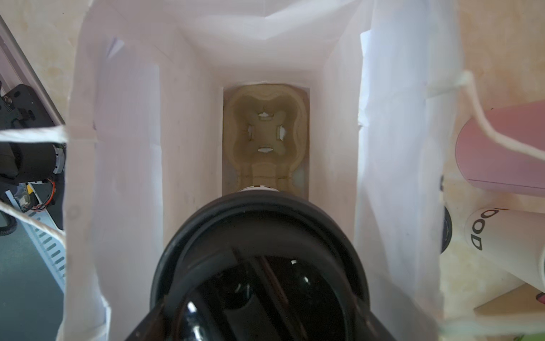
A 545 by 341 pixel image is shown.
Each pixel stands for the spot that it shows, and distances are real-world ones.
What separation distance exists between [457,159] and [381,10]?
0.32m

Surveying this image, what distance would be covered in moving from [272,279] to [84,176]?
0.08 m

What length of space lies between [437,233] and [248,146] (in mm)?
240

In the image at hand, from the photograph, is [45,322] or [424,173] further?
[45,322]

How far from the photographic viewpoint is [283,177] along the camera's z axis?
12.27 inches

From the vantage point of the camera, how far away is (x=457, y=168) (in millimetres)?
356

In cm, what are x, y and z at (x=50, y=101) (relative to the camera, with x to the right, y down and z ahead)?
(-32.9, -9.6, 33.5)

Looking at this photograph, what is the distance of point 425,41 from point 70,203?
0.14 meters

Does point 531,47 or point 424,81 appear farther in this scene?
point 531,47

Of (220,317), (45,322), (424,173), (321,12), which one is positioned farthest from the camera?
(45,322)

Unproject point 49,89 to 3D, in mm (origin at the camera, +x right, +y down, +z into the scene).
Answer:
(-327, -112, 331)

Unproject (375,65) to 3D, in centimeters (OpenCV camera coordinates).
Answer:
(5.1, -5.0, 12.4)

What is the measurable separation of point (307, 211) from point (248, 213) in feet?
0.07

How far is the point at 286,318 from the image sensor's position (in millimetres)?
79

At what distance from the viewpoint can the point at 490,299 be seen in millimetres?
367

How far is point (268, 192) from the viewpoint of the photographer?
95 millimetres

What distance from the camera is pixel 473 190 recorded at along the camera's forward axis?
1.176ft

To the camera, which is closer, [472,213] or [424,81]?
[424,81]

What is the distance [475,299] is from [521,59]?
0.32 meters

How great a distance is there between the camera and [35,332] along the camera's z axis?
0.35m

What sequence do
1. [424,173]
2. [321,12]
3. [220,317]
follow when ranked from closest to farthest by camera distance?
[220,317] < [424,173] < [321,12]

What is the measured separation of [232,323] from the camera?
7.9 centimetres

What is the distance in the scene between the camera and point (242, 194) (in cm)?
9.4
